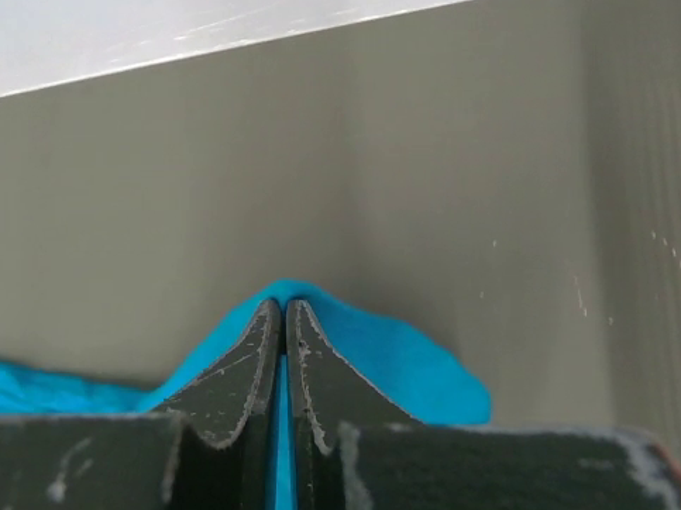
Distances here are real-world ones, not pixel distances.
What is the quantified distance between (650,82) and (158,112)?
291mm

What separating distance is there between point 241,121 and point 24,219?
0.553 feet

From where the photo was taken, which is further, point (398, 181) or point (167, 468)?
point (398, 181)

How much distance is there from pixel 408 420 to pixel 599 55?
0.296 m

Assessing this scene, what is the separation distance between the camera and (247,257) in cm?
32.7

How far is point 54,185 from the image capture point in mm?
365

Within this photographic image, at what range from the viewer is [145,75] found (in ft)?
1.200

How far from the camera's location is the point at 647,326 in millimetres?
280

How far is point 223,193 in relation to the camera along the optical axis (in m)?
0.338

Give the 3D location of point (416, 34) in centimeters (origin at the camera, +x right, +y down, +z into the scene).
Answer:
(4.5, -13.3, 33.1)

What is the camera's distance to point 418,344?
0.297 meters

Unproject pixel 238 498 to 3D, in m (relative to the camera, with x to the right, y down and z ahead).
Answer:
(-0.009, 0.022, 0.051)

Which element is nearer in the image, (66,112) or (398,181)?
(398,181)

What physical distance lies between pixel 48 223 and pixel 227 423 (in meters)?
0.345

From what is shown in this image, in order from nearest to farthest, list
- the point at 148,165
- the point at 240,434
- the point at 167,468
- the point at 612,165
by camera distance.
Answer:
the point at 167,468, the point at 240,434, the point at 612,165, the point at 148,165

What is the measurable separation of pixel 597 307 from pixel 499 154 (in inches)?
3.70

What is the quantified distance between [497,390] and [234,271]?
159 millimetres

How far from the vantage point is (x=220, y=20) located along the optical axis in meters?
0.330

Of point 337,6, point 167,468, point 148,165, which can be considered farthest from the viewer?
point 148,165

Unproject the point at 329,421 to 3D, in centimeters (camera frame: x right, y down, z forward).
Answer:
(-0.2, 2.2, 7.4)

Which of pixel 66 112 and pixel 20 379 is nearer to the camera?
pixel 20 379

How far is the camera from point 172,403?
0.080 meters

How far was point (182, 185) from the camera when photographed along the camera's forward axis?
344 mm
